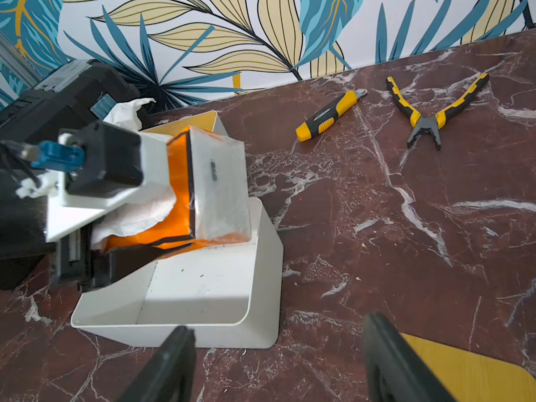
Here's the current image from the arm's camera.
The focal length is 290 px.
1. how much left or right till im lined up with the white box at x=213, y=289
88 millimetres left
2. Checking: how far is the white box at x=213, y=289 from my camera right now?
393 millimetres
